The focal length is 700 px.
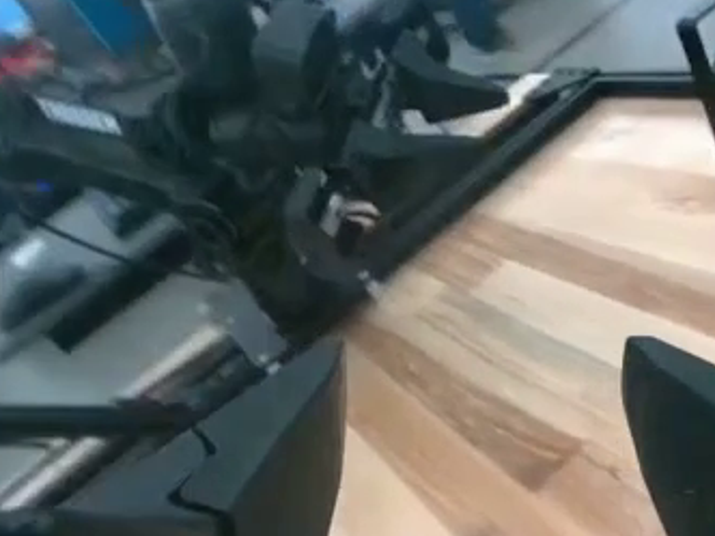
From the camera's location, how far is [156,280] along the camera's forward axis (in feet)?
2.995

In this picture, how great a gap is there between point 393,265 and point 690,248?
26.6cm

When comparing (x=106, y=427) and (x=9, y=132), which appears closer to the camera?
(x=106, y=427)

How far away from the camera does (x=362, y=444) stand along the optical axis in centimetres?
46.5

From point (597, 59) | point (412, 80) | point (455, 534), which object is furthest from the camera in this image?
point (597, 59)

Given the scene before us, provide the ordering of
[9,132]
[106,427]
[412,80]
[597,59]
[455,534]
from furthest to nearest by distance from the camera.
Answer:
[597,59] > [9,132] > [106,427] > [412,80] > [455,534]

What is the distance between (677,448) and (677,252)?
39.1cm

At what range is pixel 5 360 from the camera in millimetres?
875

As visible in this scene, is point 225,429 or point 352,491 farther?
point 352,491

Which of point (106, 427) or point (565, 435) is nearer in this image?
point (565, 435)

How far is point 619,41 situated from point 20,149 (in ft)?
9.577

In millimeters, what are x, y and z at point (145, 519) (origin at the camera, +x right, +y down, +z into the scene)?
(-13, 16, 45)

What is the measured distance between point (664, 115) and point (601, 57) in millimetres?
2616

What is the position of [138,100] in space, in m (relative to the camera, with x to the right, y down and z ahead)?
(-0.155, -0.121, 0.511)

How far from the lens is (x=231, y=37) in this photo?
43.8cm

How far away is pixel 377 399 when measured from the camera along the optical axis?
0.493 metres

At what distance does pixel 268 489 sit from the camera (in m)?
0.068

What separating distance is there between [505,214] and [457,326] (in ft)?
0.456

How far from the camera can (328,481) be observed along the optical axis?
9.4 centimetres

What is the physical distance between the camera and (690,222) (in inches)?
17.87

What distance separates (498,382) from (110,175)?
1.194 feet

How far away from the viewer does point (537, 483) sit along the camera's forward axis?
0.361m

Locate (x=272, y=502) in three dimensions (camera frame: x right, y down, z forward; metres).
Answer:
(-0.008, 0.023, 0.070)
